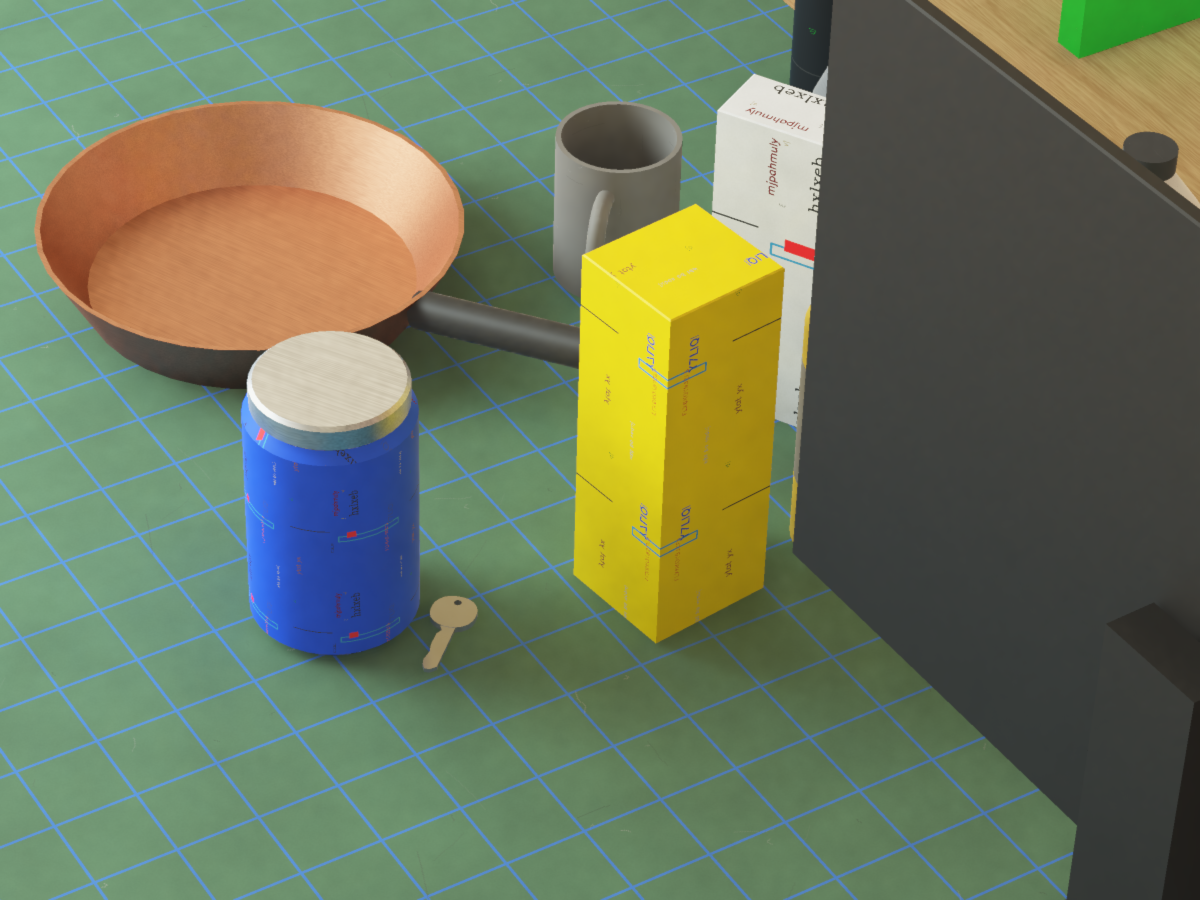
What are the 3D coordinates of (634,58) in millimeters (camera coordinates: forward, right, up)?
(2369, 21, 242)

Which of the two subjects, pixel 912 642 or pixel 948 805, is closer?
pixel 912 642

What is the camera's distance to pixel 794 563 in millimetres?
1999

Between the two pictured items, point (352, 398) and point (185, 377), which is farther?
point (185, 377)

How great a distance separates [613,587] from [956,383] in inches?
14.65

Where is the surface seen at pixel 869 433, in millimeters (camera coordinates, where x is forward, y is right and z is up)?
(1707, 120, 7)

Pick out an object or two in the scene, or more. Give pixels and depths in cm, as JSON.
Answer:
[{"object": "key", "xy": [449, 623], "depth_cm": 195.1}, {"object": "mug", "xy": [611, 179], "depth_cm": 211.7}]

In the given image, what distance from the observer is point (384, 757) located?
1.878m

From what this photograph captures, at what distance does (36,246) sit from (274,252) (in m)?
0.137

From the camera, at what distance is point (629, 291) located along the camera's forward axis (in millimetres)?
1837

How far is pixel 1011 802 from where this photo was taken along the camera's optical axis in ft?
6.116

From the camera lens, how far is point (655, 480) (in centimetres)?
188.5

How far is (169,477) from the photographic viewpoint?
2042 millimetres

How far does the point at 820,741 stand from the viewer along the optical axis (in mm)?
1895

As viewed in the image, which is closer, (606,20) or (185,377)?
(185,377)

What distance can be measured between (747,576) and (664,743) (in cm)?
12.0

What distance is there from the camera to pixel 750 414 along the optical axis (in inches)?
74.71

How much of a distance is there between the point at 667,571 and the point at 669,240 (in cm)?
17.1
